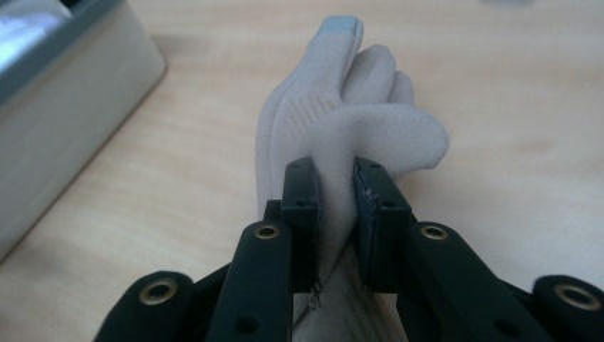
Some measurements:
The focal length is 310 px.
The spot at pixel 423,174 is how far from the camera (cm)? It's 18.1 centimeters away.
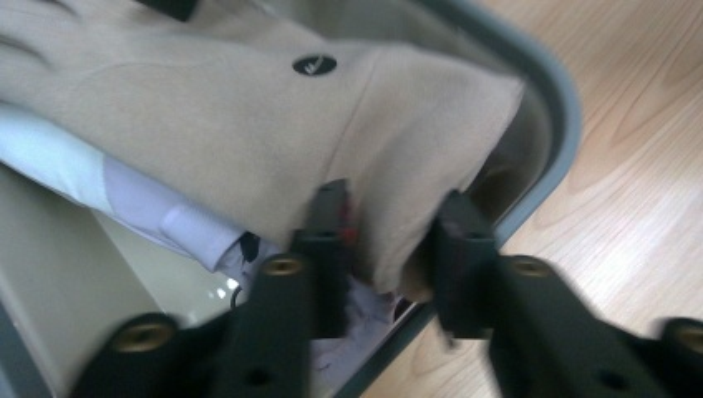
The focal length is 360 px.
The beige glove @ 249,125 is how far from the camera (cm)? It's 10.1 centimeters away.
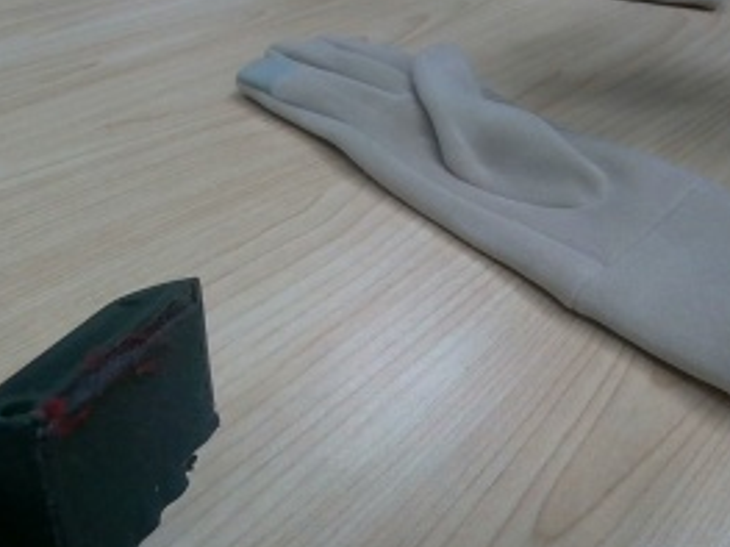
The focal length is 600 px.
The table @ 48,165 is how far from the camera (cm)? It's 23.8 centimeters away.
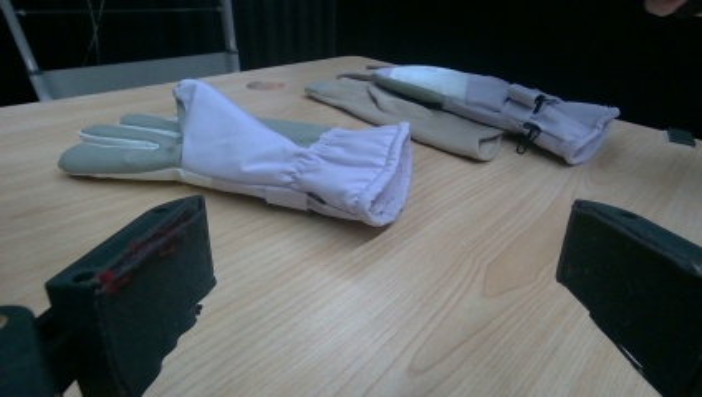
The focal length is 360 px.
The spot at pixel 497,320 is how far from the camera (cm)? It's 16.4 centimeters away.
